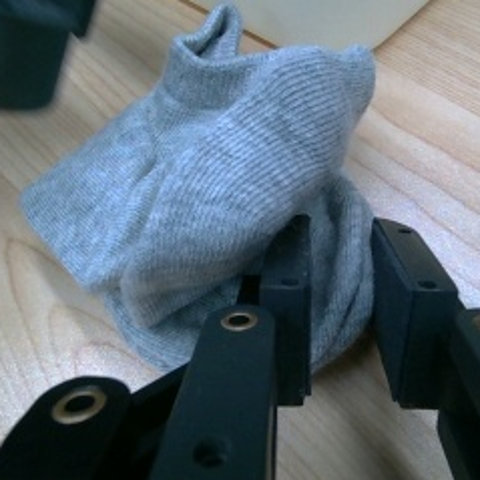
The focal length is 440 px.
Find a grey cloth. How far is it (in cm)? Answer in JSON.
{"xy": [187, 179], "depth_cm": 8.0}
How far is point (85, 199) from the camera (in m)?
0.10
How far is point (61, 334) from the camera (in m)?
0.12
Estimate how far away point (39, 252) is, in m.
0.13
